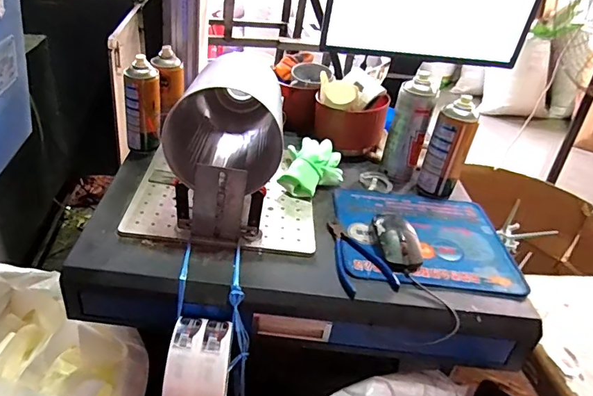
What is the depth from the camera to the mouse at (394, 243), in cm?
66.3
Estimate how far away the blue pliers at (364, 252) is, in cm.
64.6
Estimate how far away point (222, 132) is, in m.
0.645
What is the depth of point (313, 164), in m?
0.767
